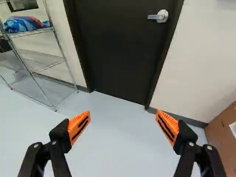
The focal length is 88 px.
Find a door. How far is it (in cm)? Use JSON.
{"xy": [118, 47], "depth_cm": 90.6}
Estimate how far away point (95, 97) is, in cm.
133.3
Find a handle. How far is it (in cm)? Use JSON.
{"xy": [158, 16], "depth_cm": 59.7}
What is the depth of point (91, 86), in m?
1.388
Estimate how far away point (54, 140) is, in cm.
10.1
